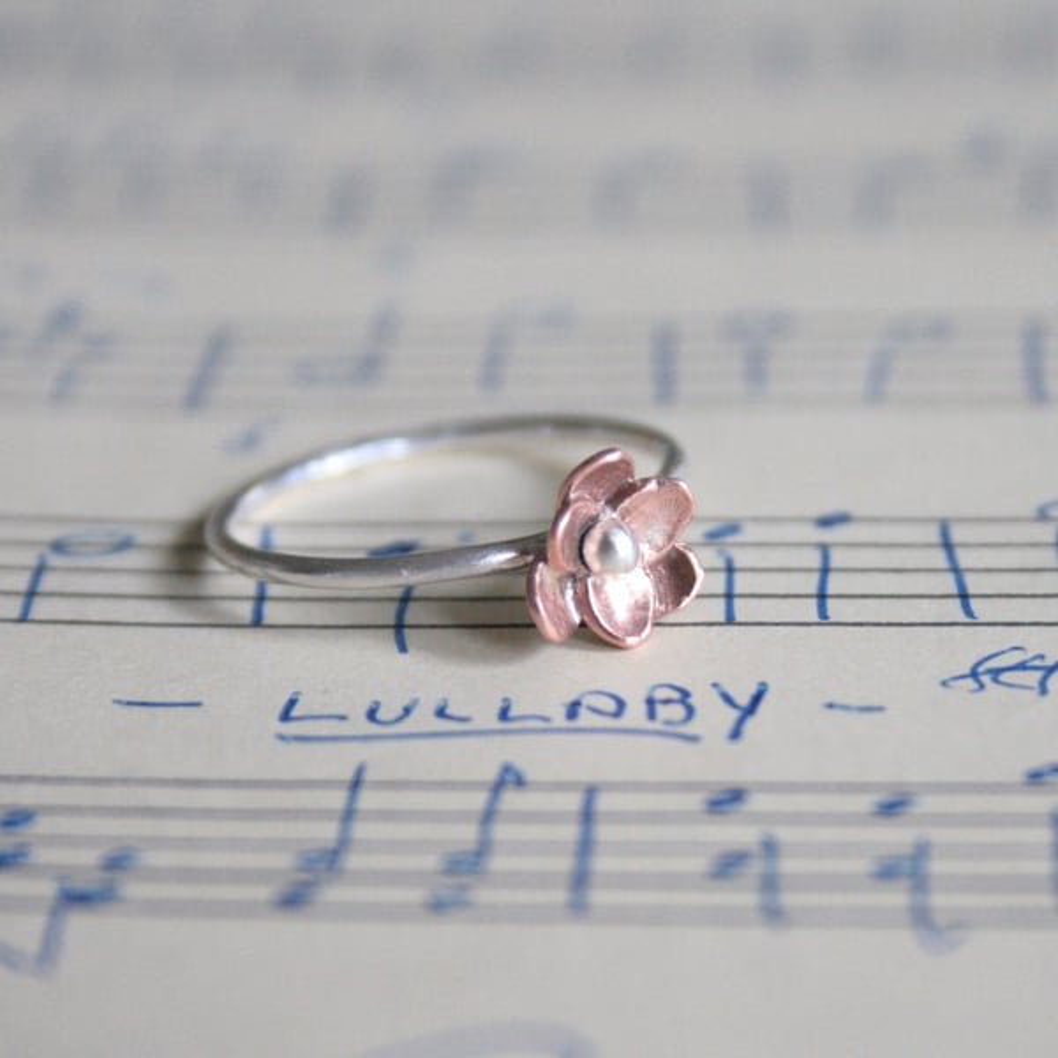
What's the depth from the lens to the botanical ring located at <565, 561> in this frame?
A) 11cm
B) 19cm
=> A) 11cm
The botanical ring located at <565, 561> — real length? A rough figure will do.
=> 2cm.
